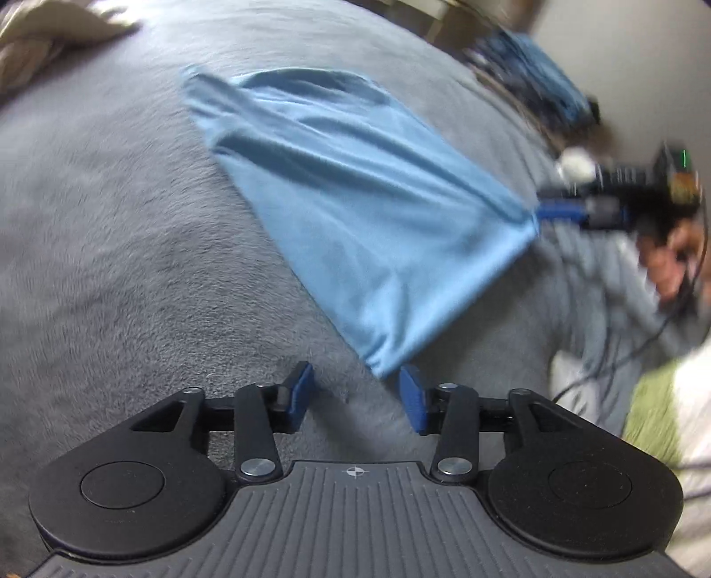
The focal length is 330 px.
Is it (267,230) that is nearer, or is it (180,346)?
(180,346)

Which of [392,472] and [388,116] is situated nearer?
[392,472]

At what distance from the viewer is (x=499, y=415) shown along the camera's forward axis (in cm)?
8.9

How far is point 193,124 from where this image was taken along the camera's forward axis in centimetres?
22.0

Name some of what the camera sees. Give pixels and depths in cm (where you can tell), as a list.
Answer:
- grey bed (111, 266): 14.3 cm
- cable (643, 347)
- blue garment (355, 213): 22.6 cm

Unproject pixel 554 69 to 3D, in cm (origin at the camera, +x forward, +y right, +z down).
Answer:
(49.4, 42.1, -47.7)

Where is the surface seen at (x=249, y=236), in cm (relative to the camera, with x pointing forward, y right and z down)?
(18.9, -6.3, -3.3)

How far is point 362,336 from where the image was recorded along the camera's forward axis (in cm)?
17.6

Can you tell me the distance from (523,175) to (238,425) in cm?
45.8

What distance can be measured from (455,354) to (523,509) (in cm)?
16.5

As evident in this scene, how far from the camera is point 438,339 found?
20.7 cm

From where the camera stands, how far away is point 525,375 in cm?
22.7

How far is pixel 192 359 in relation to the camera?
0.14 m

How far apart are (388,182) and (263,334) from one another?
0.492 feet

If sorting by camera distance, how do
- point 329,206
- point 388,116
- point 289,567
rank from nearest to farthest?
point 289,567, point 329,206, point 388,116

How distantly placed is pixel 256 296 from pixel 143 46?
1.359ft

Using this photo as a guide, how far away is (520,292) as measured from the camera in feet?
0.88

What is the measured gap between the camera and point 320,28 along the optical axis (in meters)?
0.48
